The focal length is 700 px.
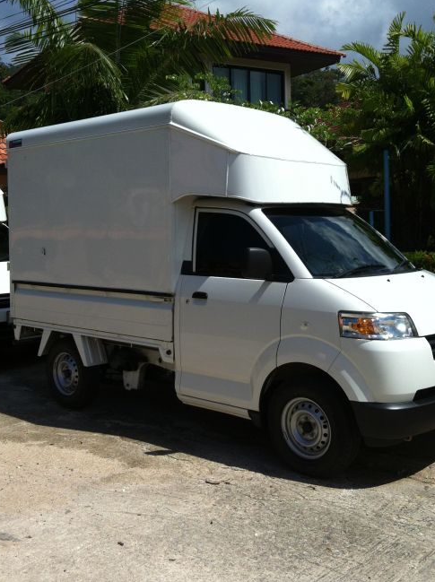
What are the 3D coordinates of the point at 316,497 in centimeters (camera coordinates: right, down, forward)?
(70, 145, 496)

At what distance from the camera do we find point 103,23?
1184 cm

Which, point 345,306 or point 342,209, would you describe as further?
point 342,209

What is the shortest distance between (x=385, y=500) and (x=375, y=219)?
5924 millimetres

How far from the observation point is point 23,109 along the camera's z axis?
11894 mm

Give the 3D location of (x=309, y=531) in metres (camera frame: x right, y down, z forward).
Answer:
(0.58, 1.51, 4.44)

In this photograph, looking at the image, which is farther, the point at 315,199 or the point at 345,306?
the point at 315,199

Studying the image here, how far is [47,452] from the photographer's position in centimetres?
614

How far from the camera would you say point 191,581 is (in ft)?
12.6

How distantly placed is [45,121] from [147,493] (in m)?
8.20

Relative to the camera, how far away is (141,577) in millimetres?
3894

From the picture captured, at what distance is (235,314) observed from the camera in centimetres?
566

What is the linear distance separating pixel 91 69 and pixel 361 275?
6912 millimetres

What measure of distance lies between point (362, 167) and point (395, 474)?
196 inches

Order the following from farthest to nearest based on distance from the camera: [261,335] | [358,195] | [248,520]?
[358,195] → [261,335] → [248,520]

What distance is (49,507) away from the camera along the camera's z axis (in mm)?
4908

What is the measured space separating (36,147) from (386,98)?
4.30m

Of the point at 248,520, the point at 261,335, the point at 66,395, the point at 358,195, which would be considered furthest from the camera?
the point at 358,195

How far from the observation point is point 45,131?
7.35 m

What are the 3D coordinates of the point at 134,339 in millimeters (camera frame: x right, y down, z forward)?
(-773, 449, 6545)

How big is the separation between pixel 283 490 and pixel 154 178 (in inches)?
113

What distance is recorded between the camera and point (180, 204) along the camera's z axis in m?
6.12

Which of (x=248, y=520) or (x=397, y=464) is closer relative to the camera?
(x=248, y=520)
